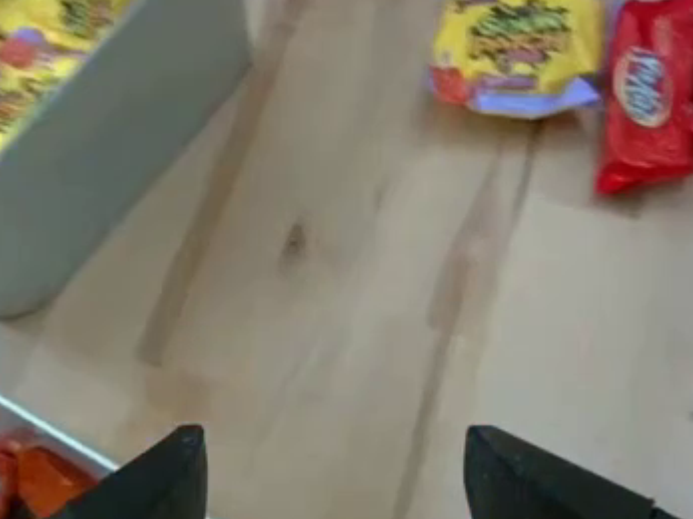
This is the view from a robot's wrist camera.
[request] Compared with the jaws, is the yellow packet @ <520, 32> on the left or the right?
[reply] Right!
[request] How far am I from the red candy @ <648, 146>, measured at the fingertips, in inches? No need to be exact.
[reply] Distance is 8in.
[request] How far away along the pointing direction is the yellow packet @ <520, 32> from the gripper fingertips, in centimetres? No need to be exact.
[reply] Estimated 20cm.
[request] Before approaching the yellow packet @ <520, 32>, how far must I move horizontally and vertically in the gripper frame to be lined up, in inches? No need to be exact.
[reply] Move the gripper 4in to the right and 3in up.
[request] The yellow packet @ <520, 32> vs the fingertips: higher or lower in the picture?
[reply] The yellow packet @ <520, 32> is higher in the picture.
